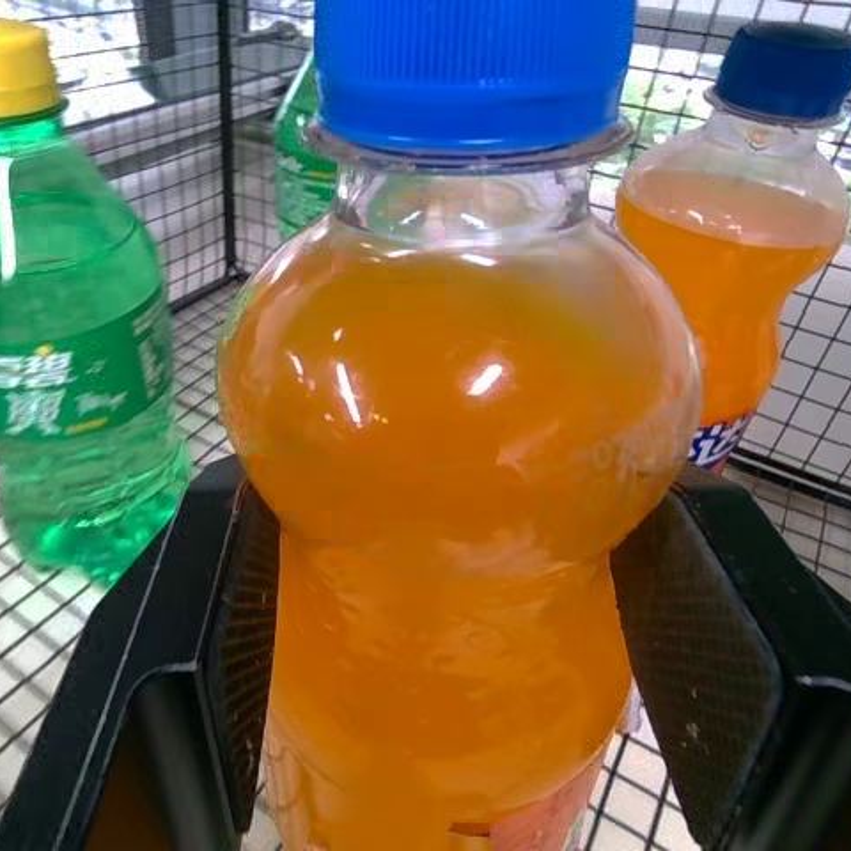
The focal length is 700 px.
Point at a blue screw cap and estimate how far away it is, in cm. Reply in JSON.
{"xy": [470, 68], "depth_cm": 5.8}
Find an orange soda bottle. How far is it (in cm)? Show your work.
Pixel: (460, 515)
Edges: (227, 425), (695, 425)
Span in pixels = 695 - 227 = 468 px
True span: about 5.0 cm
Distance = focal length * true span / span in pixels = 700 * 5.0 / 468 = 7.5 cm
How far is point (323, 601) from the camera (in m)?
0.086
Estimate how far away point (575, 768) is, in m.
0.099
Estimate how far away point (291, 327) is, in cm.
7.2
